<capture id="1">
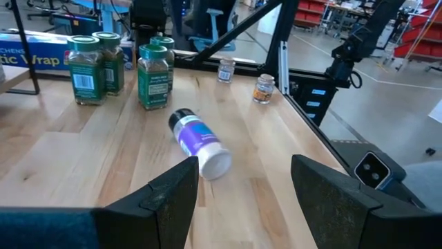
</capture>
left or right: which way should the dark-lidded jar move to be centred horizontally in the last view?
Right.

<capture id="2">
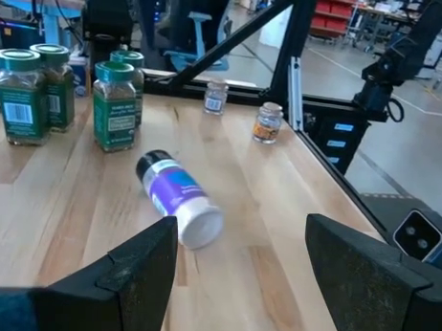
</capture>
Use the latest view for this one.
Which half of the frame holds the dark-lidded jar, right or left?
Left.

